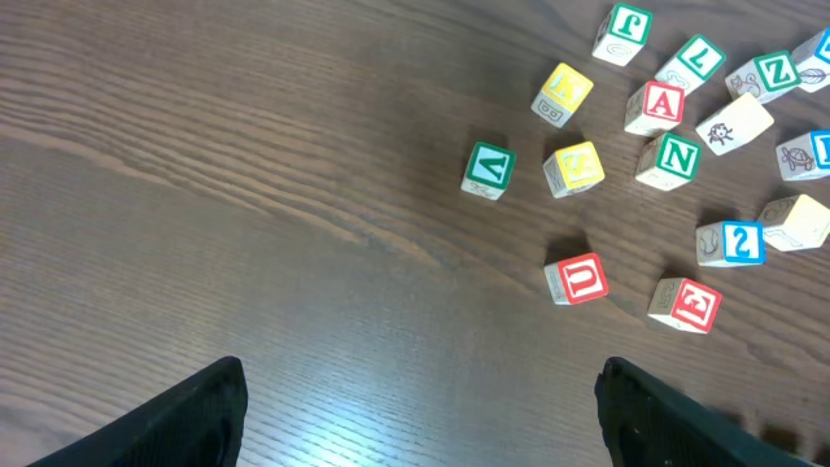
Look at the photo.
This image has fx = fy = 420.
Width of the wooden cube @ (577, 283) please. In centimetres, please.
3.8 cm

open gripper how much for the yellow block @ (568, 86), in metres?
0.029 m

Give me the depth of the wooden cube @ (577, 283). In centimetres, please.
29.0 cm

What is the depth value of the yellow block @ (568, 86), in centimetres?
31.2 cm

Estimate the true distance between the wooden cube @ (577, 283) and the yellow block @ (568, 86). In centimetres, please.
14.6 cm

